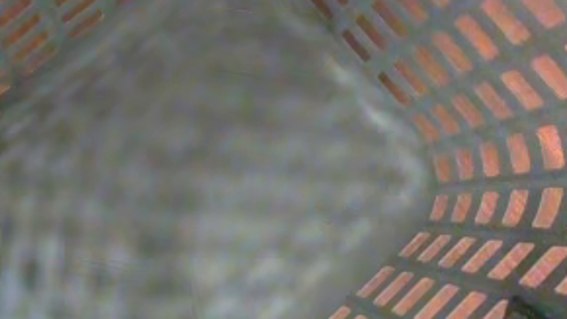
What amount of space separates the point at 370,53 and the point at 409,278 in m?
0.140

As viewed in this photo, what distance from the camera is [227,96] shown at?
42.3 centimetres

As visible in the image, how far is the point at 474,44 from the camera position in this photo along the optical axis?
32.9 cm

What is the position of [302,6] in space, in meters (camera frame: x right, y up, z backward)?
(0.012, 0.104, -0.433)

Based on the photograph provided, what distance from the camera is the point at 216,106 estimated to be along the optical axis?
420mm

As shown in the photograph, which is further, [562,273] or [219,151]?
[219,151]

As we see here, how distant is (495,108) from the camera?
35.7cm

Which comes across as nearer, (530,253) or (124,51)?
(530,253)

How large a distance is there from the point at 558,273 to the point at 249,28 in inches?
9.49

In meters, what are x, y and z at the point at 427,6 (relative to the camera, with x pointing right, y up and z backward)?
(0.072, 0.079, -0.334)

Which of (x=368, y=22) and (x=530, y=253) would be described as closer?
(x=530, y=253)

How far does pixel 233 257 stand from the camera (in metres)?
0.411

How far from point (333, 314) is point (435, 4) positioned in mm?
202

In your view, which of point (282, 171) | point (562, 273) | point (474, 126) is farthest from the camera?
point (282, 171)

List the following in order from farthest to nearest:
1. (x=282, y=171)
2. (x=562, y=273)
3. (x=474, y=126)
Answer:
(x=282, y=171) > (x=474, y=126) > (x=562, y=273)

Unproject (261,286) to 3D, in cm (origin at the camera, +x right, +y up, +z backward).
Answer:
(-1.6, -8.0, -41.2)

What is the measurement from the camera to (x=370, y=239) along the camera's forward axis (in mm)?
429

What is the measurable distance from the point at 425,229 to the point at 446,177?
36 millimetres

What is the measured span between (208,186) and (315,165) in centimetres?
7.3

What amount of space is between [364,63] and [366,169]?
0.230 ft

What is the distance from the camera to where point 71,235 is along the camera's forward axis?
15.31 inches

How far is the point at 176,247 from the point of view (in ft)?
1.323

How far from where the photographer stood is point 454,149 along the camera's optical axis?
0.413m
